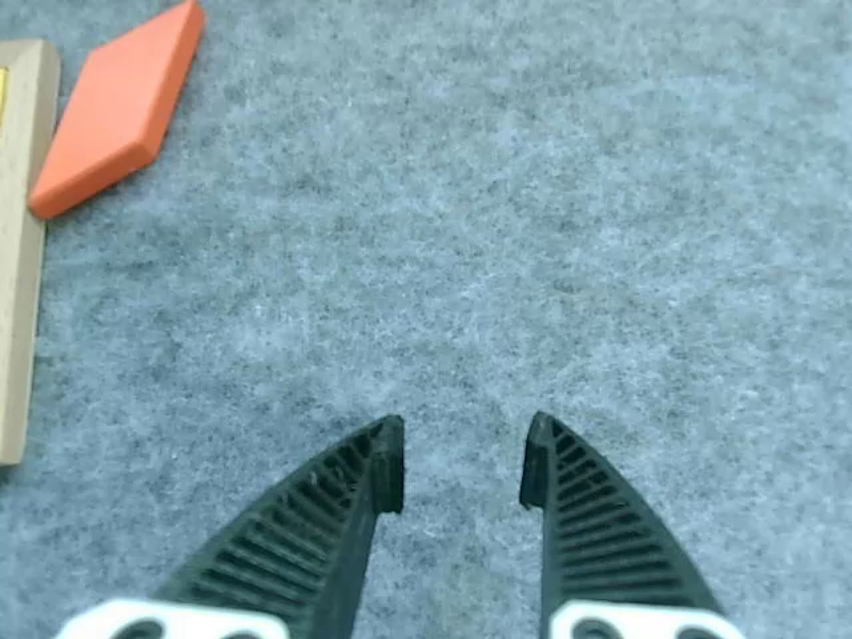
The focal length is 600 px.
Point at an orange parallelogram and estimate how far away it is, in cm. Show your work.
Location: (121, 108)
Endpoints: (74, 91), (167, 129)
Size in the image = √((167 - 74)² + (129 - 91)²) = 100 px
Physical size ≈ 2.7 cm
Depth = focal length · physical size / size in the image = 600 · 2.7 / 100 = 16.2 cm
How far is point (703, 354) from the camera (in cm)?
14.8
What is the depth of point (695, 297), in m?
0.152
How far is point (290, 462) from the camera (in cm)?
14.6
